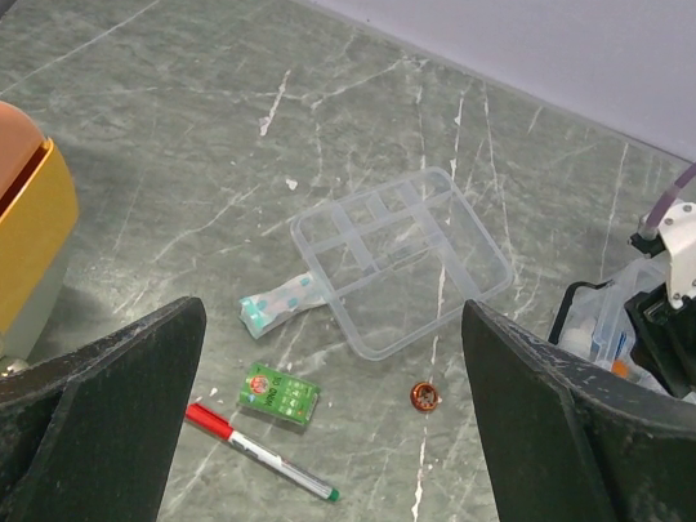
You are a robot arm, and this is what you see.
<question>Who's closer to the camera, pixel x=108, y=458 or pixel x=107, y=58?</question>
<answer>pixel x=108, y=458</answer>
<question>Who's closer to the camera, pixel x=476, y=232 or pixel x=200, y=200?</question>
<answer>pixel x=200, y=200</answer>
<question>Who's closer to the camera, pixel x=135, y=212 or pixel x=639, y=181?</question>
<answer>pixel x=135, y=212</answer>
